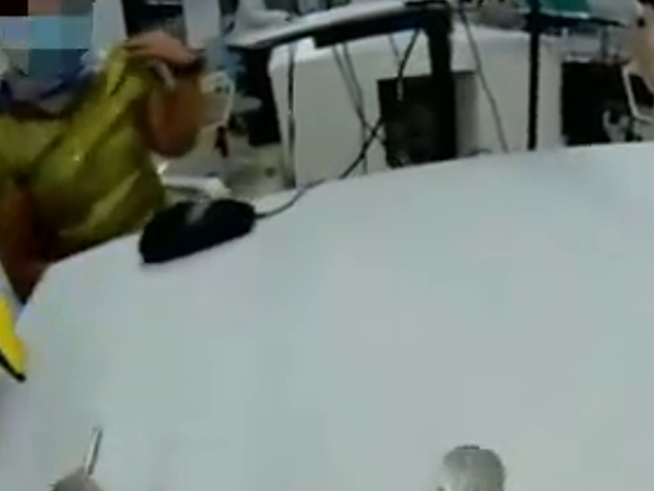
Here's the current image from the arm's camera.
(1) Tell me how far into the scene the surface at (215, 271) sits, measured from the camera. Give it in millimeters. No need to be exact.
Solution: 384 millimetres or so.
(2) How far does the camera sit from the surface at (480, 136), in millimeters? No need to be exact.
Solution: The surface at (480, 136) sits about 1926 millimetres away.
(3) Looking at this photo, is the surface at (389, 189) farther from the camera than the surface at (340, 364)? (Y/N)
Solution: Y
